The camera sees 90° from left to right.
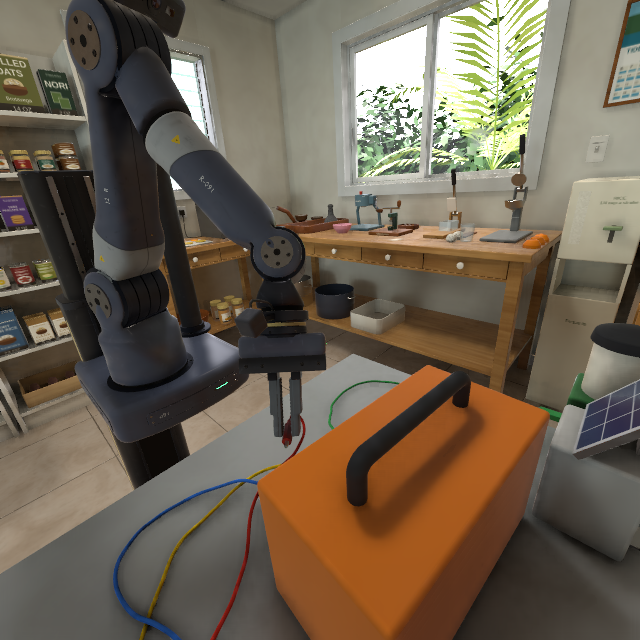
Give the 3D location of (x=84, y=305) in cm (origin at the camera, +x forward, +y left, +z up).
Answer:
(70.4, 51.7, 3.2)

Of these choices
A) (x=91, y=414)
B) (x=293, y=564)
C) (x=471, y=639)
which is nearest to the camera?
(x=293, y=564)

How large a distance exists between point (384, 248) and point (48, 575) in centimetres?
169.5

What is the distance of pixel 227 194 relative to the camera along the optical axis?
0.400 meters

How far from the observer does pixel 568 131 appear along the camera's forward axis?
1631mm

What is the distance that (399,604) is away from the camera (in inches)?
7.19

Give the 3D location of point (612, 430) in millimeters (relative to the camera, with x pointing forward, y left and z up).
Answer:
(299, -273, -103)

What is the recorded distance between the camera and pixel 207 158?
404 millimetres

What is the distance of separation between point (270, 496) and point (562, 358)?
1.843 m

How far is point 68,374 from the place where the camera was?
2.044 metres

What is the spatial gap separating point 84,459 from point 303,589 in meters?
1.822

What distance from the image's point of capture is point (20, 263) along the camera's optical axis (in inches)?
68.27

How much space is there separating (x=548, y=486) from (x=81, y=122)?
7.801 ft

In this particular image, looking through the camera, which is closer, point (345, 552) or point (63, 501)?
point (345, 552)

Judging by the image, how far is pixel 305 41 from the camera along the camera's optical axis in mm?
2494

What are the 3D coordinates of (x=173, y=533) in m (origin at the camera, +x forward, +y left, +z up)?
(0.384, 0.175, -0.255)

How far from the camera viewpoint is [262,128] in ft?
9.073

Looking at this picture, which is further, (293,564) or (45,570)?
(45,570)

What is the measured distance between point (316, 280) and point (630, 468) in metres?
2.902

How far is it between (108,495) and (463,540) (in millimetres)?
1658

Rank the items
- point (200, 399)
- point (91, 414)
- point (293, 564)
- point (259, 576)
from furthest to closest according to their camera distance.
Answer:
point (91, 414), point (200, 399), point (259, 576), point (293, 564)

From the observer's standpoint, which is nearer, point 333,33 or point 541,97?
point 541,97

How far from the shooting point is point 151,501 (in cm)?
42.6
